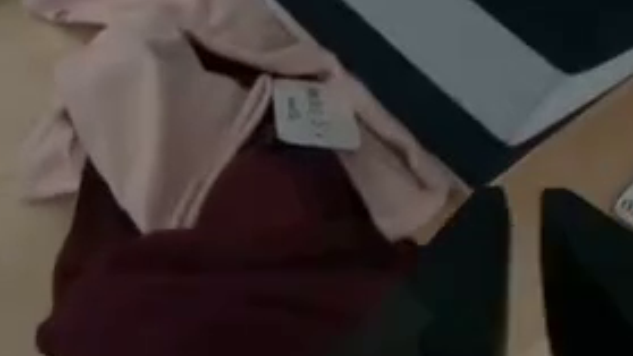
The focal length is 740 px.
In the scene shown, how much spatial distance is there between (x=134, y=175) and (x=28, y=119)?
8.5 centimetres

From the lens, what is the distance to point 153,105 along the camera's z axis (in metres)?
0.310

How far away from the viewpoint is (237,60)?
13.61 inches

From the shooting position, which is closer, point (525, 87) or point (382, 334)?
point (382, 334)

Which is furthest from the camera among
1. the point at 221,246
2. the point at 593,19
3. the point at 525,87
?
the point at 221,246

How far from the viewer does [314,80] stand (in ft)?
1.137

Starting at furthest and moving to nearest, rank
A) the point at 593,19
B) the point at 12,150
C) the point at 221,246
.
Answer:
the point at 12,150 → the point at 221,246 → the point at 593,19

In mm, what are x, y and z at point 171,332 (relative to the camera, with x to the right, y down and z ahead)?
(-47, 51, 269)

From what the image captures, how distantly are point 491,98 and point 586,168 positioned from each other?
0.434 feet

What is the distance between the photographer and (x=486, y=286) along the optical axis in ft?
0.242

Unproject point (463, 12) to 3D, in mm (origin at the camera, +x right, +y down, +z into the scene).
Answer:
(42, -47, 204)

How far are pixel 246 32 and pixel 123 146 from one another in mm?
78

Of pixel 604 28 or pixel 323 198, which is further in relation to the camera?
pixel 323 198

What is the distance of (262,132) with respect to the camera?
0.320 metres

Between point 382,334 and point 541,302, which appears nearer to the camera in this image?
point 382,334

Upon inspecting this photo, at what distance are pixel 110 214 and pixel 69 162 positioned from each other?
44mm

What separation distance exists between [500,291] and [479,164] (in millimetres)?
217

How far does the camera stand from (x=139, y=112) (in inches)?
12.32

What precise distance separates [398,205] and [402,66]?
0.073 m

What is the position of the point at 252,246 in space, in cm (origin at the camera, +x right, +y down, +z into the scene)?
(-2.2, 2.4, 28.5)

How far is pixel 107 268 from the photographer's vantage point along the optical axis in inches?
10.84

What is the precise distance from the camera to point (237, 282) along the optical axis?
0.903ft

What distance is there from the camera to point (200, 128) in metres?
0.314
